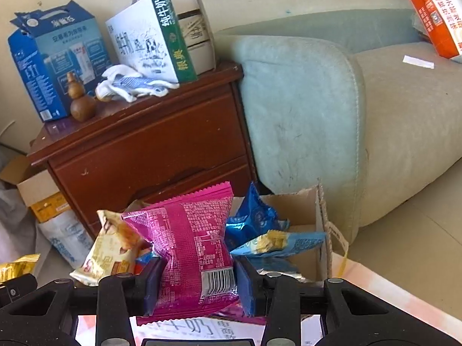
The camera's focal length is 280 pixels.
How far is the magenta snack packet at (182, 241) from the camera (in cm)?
13.5
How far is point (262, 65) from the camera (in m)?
0.472
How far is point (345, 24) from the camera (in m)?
0.897
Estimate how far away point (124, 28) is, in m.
0.607
